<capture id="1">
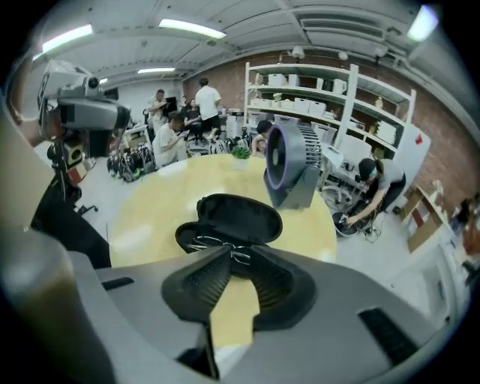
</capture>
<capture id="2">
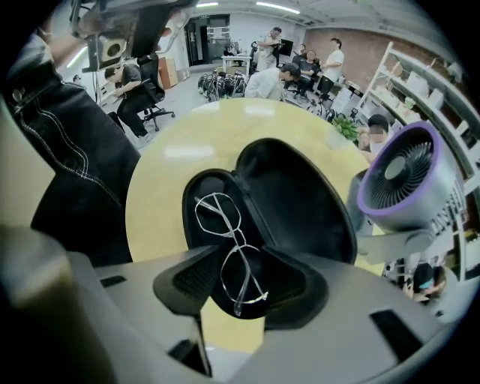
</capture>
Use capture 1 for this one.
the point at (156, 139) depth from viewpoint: 133 cm
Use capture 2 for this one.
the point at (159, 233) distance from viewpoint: 13 cm
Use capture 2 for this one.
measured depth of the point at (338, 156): 22 cm
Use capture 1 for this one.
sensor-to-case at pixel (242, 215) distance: 22 cm
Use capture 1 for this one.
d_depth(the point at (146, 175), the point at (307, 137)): 141 cm
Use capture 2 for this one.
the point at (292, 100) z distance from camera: 196 cm
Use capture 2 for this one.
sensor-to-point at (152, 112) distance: 132 cm
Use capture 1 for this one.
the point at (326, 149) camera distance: 103 cm
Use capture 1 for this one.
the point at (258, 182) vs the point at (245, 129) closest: the point at (258, 182)
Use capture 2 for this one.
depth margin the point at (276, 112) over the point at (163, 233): 16 cm
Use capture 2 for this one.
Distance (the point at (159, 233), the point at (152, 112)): 217 cm
